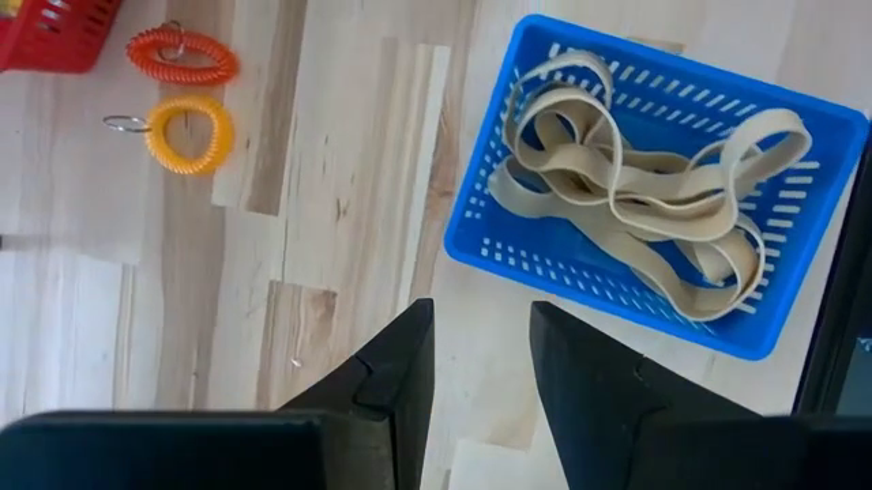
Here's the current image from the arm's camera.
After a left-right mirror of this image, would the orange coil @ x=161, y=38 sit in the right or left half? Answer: right
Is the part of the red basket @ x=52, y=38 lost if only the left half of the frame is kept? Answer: no
